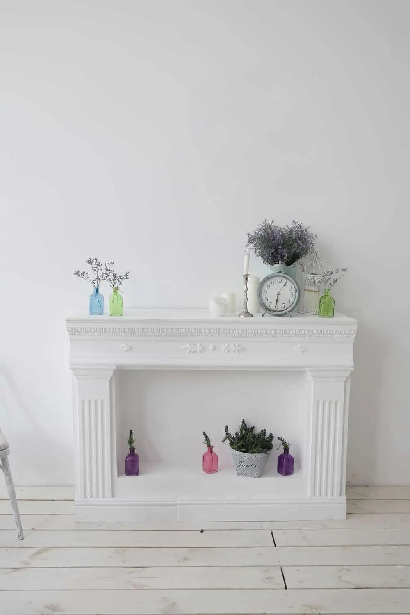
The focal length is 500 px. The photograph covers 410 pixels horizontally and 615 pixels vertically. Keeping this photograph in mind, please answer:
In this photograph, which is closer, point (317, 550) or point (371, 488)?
point (317, 550)

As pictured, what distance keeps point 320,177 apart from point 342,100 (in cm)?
37

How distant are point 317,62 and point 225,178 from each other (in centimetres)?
68

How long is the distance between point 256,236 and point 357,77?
34.9 inches

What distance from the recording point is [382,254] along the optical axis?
2.42 meters

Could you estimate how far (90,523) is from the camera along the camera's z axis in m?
2.23

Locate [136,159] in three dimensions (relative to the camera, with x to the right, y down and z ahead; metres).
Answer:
(-0.32, -0.70, 2.35)

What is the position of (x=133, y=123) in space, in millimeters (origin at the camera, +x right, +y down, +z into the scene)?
(-339, -865, 2336)

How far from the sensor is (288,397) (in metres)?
2.44

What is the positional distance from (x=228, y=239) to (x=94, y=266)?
659mm

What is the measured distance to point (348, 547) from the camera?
2064 millimetres

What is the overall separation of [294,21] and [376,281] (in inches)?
50.4

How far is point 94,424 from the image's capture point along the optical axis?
222 centimetres

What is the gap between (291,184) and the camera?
7.78 ft

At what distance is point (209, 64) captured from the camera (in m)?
2.31

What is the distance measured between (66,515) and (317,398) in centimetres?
127

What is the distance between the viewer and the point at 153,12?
2.29 metres

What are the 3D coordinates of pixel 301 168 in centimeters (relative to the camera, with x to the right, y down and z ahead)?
(46, -66, 236)

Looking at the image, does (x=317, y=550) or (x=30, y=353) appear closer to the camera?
(x=317, y=550)

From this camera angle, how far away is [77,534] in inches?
84.4
